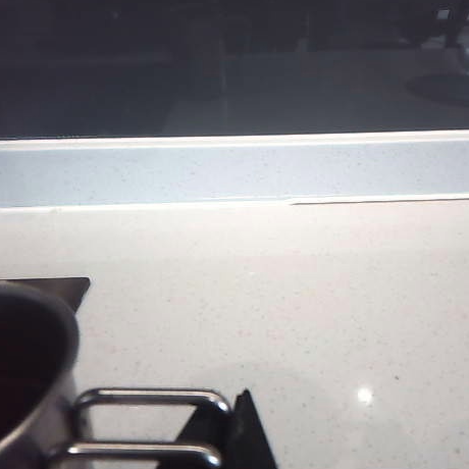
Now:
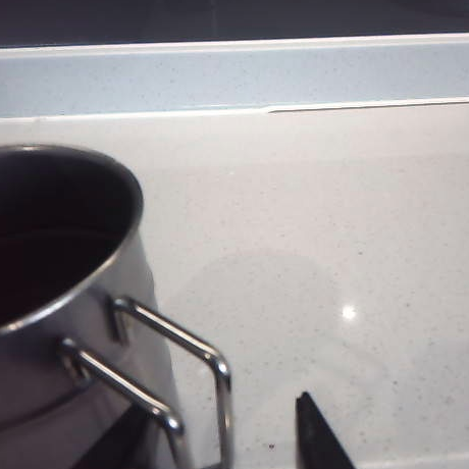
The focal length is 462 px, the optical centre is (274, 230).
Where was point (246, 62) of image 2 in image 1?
[268, 156]
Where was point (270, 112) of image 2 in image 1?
[293, 204]
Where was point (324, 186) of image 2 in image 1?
[352, 290]
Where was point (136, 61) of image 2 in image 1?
[157, 154]
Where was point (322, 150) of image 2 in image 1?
[348, 248]
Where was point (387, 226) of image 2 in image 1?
[426, 342]
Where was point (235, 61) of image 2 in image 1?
[257, 155]
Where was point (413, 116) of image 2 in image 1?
[441, 212]
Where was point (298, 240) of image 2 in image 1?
[326, 357]
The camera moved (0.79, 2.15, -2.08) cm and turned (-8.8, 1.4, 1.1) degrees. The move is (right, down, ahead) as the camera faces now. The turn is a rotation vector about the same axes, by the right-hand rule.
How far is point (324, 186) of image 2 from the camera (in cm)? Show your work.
Match in image 1: (352, 290)
Lens distortion: small
Without the rotation = (352, 290) rotated by (8.8, -1.4, -1.1) degrees = (340, 217)
Shift in y = 217 - 186 = 31 px
Pixels from centre = 217 - 230 = -13 px
Depth = (focal length × move down - pixels from centre × move ahead) / shift = (462 × 2.15 - (-13) × (-2.08)) / 31 = (993.3 - 27.04) / 31 = 966.26 / 31 = 31.2 cm
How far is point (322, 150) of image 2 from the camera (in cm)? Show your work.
Match in image 1: (348, 248)
Lens distortion: small
Without the rotation = (348, 248) rotated by (8.8, -1.4, -1.1) degrees = (337, 176)
Shift in y = 176 - 150 = 26 px
Pixels from centre = 176 - 230 = -54 px
Depth = (focal length × move down - pixels from centre × move ahead) / shift = (462 × 2.15 - (-54) × (-2.08)) / 26 = (993.3 - 112.32) / 26 = 880.98 / 26 = 33.9 cm
